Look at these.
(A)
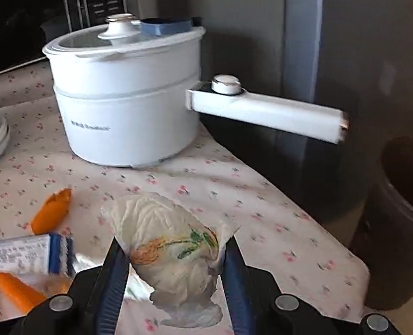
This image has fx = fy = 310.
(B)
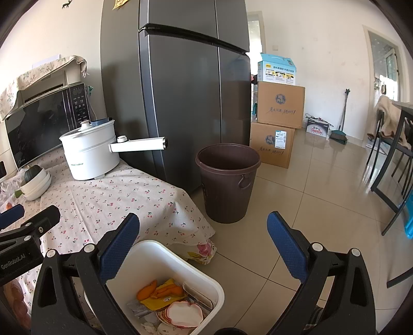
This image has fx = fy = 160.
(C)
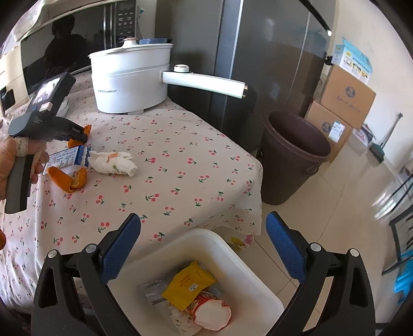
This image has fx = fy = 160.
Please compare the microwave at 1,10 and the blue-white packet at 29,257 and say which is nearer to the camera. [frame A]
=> blue-white packet
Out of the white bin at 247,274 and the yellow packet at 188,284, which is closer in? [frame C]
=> white bin
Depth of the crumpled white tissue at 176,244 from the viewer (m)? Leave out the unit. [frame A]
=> 0.102
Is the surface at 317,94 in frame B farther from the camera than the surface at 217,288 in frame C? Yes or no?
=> yes
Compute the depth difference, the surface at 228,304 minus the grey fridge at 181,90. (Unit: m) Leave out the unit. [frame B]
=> -0.203
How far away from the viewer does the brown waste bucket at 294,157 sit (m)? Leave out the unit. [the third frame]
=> 0.381
